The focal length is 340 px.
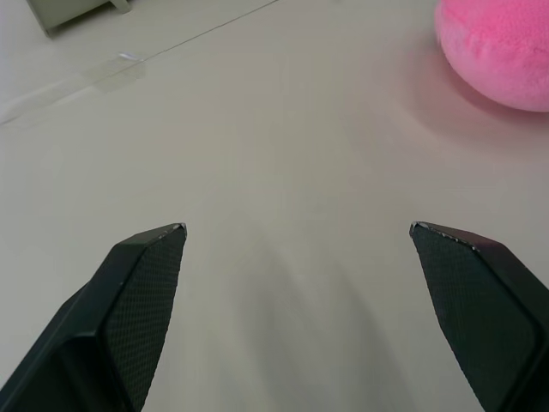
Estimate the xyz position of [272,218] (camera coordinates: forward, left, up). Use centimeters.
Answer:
(17.0, 0.1, -0.7)

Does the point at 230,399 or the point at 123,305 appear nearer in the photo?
the point at 123,305

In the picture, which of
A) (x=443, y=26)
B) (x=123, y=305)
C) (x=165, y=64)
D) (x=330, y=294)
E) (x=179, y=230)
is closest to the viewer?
(x=123, y=305)

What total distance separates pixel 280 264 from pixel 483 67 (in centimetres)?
14.8

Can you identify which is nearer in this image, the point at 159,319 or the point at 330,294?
the point at 159,319

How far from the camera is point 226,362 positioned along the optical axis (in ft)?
0.433

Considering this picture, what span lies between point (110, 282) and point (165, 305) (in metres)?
0.022

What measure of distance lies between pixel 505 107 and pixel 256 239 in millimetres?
144

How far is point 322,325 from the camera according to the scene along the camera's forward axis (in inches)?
5.35

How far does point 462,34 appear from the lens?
0.179m

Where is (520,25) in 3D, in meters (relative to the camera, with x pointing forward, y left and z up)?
(0.156, -0.116, 0.084)

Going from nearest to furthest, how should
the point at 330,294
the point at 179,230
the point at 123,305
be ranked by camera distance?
the point at 123,305 < the point at 179,230 < the point at 330,294

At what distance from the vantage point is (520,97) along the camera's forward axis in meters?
0.170

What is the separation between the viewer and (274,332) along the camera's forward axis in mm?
138

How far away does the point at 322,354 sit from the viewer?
13.0 cm

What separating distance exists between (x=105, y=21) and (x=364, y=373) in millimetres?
377

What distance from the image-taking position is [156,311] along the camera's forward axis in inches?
3.02

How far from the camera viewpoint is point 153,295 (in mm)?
75

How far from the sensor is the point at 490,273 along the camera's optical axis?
2.63 inches

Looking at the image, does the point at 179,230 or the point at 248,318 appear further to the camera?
the point at 248,318

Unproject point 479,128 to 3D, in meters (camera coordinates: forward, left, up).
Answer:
(0.169, -0.105, 0.039)

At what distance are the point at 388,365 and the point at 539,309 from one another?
73 mm
